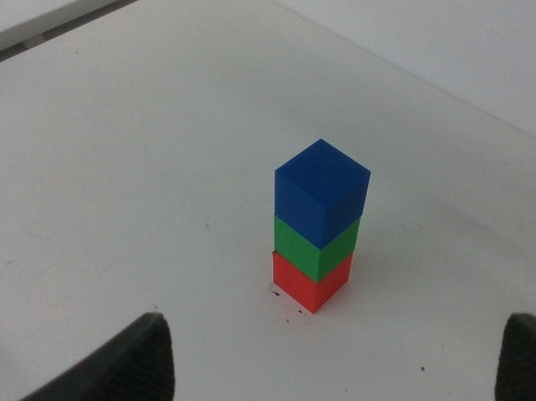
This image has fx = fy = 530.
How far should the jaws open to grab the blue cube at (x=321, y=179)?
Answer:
Approx. 70 millimetres
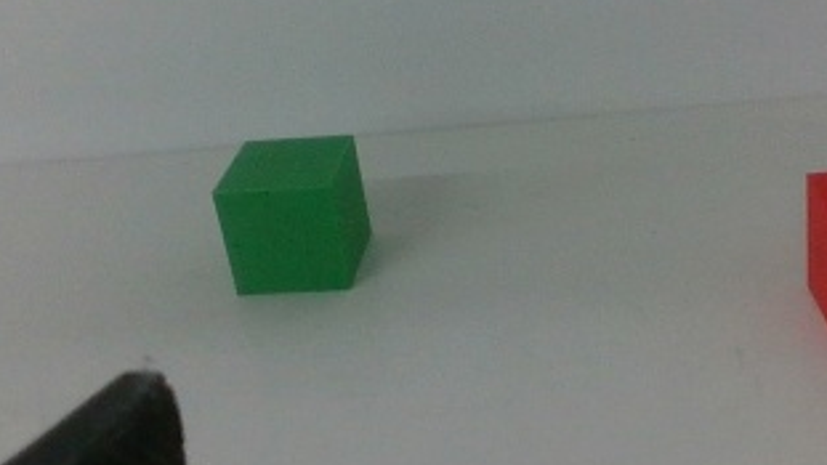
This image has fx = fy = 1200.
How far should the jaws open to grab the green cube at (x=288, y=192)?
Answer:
Approx. 66 millimetres
